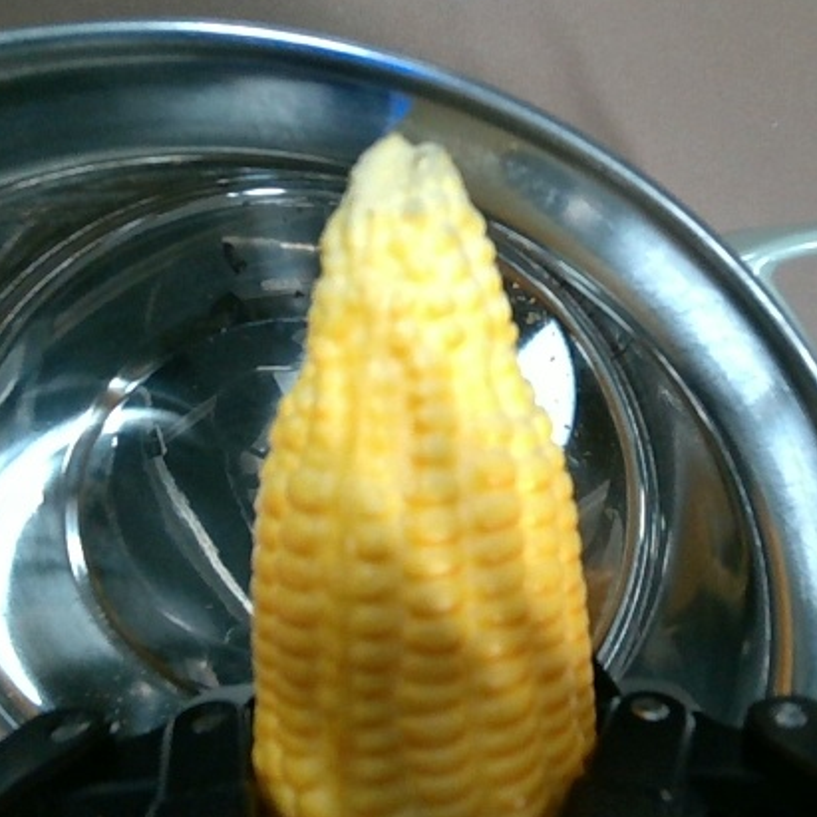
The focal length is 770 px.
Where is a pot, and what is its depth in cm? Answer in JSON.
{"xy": [98, 203], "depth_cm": 15.3}
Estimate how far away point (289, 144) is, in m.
0.114
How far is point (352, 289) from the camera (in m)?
0.093
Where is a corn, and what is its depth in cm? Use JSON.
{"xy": [422, 647], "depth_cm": 8.9}
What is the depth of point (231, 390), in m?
0.200
